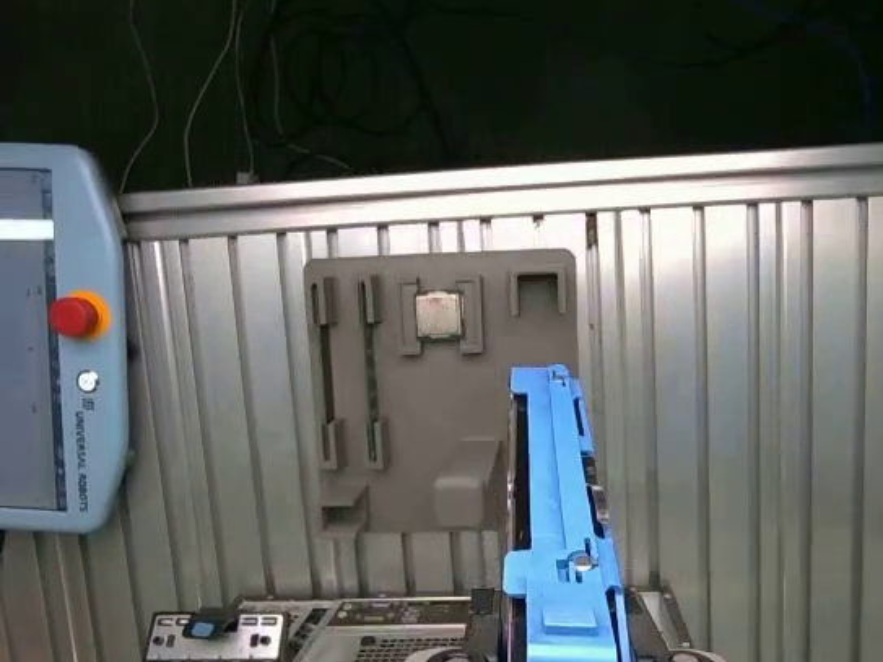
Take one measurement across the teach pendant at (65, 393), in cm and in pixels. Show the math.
Real size ≈ 29.6 cm
Edge pixels: (65, 145), (65, 532)
Apparent size = 532 − 145 = 387 px
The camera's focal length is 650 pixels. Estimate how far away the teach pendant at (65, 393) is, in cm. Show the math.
Distance = focal length × real size ÷ apparent size = 650 × 29.6 ÷ 387 = 49.7 cm
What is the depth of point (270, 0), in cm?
127.8
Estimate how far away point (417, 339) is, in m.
0.49
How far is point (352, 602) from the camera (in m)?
0.52
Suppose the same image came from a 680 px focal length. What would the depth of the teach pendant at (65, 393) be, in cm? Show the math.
Distance = focal length × real size ÷ apparent size = 680 × 29.6 ÷ 387 = 52.0 cm
